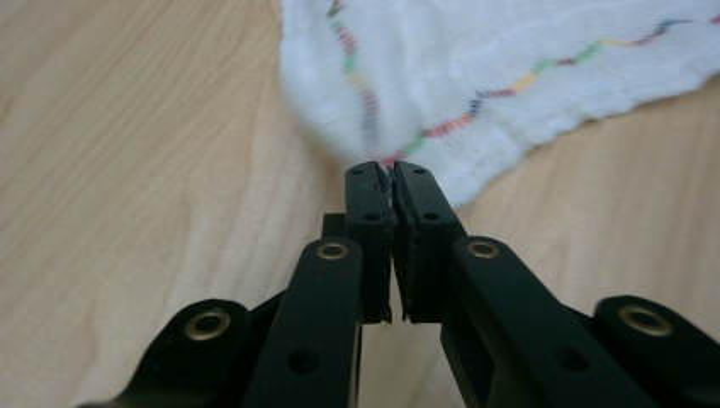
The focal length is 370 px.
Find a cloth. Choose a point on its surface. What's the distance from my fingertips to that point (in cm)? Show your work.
Where the fingertips would meet: pixel (393, 210), depth ≈ 11.2 cm
Cloth: pixel (438, 84), depth ≈ 14.2 cm
Forward = object depth − fingertip depth = 14.2 − 11.2 = 3.0 cm
Right of the fingertips ≈ 2.0 cm
Down from the fingertips ≈ -4.8 cm
Straight-line distance = √(forward² + right² + down²) = √(3.0² + 2.0² + (-4.8)²) = 6.0 cm
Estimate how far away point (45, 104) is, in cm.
16.0
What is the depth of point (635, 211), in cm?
13.3
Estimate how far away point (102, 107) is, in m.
0.159
